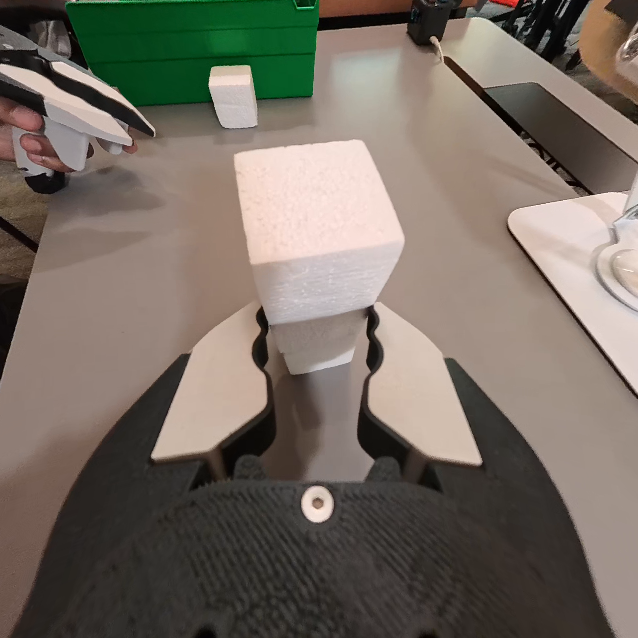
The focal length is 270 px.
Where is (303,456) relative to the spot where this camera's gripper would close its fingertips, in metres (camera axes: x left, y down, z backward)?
(0.010, 0.101, -0.038)

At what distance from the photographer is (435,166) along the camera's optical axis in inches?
13.07

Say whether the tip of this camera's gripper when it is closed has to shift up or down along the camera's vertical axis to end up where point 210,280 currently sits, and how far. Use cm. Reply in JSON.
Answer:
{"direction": "up", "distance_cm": 2.8}

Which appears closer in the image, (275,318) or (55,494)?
(275,318)

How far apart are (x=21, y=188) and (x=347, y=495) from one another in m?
2.092

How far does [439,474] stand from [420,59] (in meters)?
0.649

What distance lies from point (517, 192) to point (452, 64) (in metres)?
0.338

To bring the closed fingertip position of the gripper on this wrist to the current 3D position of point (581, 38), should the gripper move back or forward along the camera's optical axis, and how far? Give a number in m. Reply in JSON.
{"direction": "forward", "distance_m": 0.048}

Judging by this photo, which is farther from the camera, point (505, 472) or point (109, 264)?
point (109, 264)

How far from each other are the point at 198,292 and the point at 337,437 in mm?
172

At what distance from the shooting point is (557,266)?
10.09 inches

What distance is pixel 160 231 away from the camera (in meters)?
0.276

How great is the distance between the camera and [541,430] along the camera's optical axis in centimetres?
19.3

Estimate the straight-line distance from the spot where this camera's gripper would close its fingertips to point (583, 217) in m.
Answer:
0.333

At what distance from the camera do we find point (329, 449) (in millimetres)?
186

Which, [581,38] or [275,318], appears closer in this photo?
[275,318]

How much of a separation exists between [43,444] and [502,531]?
266 mm

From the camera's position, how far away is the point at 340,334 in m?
0.145

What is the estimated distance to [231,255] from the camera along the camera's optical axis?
0.264m

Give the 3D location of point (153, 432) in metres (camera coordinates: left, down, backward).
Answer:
(0.041, 0.028, -0.067)

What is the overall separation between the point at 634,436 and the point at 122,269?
43.7 centimetres

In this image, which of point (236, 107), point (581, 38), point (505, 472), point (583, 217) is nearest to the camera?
point (505, 472)

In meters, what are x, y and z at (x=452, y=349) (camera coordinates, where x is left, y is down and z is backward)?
(-0.110, 0.025, -0.221)

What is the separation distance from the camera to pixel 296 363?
0.178 m

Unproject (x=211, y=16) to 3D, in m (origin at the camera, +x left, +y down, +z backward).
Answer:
(0.124, -0.349, -0.309)

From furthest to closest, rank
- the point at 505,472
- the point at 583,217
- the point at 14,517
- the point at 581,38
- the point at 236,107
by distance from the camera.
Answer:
the point at 236,107
the point at 583,217
the point at 581,38
the point at 14,517
the point at 505,472

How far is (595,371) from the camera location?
21.4 centimetres
